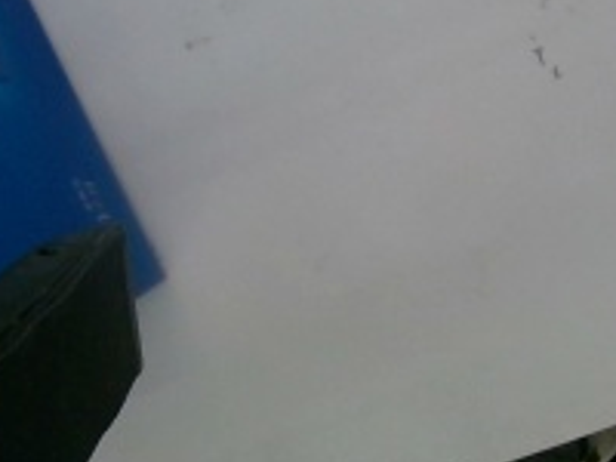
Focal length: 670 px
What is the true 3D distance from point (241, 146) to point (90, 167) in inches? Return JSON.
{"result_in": 2.4}
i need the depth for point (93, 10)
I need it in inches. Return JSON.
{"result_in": 11.3}
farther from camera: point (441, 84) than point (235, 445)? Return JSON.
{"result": false}
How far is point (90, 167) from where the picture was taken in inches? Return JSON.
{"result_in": 11.0}
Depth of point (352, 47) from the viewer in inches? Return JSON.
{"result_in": 10.7}
